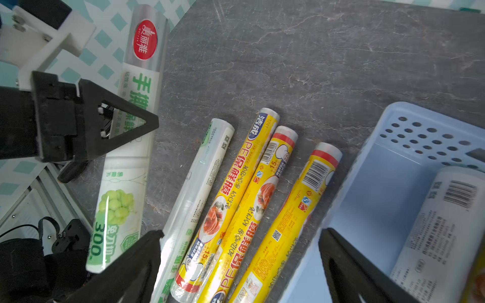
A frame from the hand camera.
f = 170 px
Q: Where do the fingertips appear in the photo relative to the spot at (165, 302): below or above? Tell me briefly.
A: The fingertips appear above the spot at (165, 302) in the photo.
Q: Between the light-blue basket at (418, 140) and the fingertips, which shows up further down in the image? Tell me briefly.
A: In the image, the fingertips appear further down.
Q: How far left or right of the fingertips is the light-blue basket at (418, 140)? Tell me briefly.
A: It comes to 23.5 centimetres to the right.
